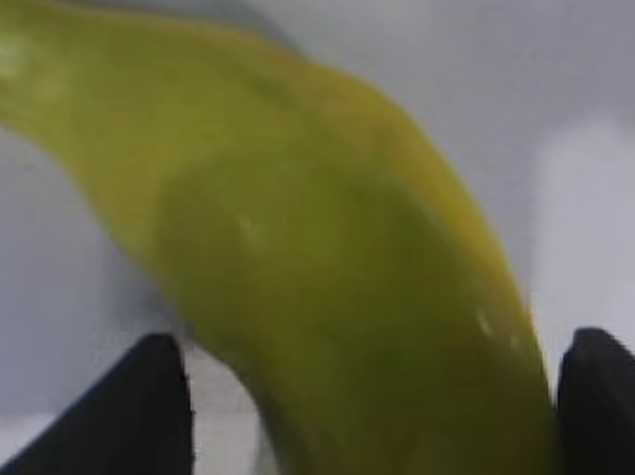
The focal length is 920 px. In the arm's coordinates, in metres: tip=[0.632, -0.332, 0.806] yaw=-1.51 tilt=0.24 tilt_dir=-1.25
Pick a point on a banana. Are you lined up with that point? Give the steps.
Banana: at (340, 315)
Spot straight below the gripper: (369, 358)
Offset right in the image: about -0.009 m
Offset up in the image: about 0.020 m
Image right, in the arm's axes = (cos(yaw), sin(yaw)) = (cos(-1.51), sin(-1.51)) = (0.061, -0.998)
Image up, in the arm's axes = (-sin(yaw), cos(yaw)) = (0.998, 0.061)
Move = offset right * image right + offset up * image up = -0.009 * (0.061, -0.998) + 0.020 * (0.998, 0.061) = (0.019, 0.010) m
Target = tip + move = (0.632, -0.332) + (0.019, 0.010) = (0.651, -0.322) m
Distance to move = sqrt(0.019^2 + 0.010^2) = 0.021 m
Lined up (within 0.02 m)? 0.021 >= 0.02, so no
